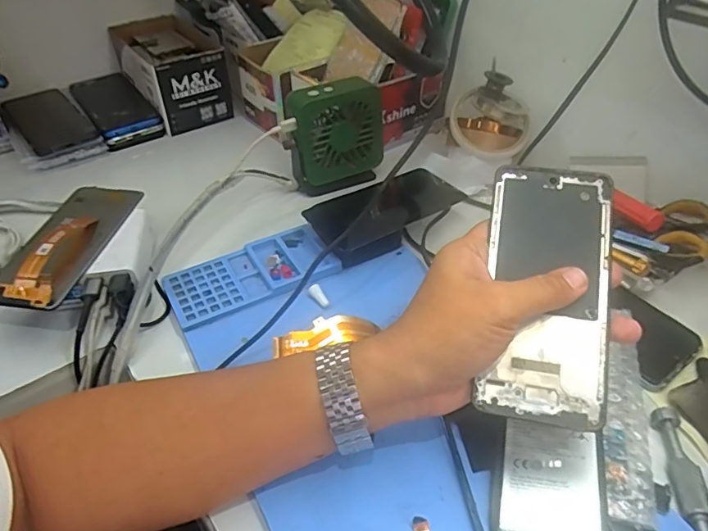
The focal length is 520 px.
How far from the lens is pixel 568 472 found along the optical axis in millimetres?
322

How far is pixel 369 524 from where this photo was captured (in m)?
0.315

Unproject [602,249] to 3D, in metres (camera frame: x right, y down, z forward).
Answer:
(0.154, -0.010, 0.322)

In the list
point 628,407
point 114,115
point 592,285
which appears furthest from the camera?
point 114,115

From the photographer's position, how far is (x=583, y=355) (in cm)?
30.4

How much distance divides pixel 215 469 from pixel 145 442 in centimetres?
4.2

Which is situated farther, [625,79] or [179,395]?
[625,79]

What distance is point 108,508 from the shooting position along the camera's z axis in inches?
11.37

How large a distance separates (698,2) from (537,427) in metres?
0.291

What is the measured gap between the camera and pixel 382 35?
54.2 centimetres

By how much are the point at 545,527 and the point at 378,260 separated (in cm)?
26.0

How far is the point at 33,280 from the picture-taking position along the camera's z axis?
40.7cm

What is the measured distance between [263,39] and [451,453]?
0.570m

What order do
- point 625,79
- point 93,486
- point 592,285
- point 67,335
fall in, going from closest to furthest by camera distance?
1. point 93,486
2. point 592,285
3. point 67,335
4. point 625,79

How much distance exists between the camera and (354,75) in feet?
1.925

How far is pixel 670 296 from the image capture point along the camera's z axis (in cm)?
46.9

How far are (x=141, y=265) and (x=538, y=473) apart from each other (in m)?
0.357

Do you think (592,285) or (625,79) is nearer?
(592,285)

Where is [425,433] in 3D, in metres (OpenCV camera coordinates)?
(0.050, 0.116, 0.361)

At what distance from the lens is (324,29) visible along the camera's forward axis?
0.656 metres

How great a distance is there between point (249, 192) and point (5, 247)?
0.809ft

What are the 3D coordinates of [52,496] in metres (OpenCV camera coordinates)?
(-0.166, 0.127, 0.286)

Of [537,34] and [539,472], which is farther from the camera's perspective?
[537,34]
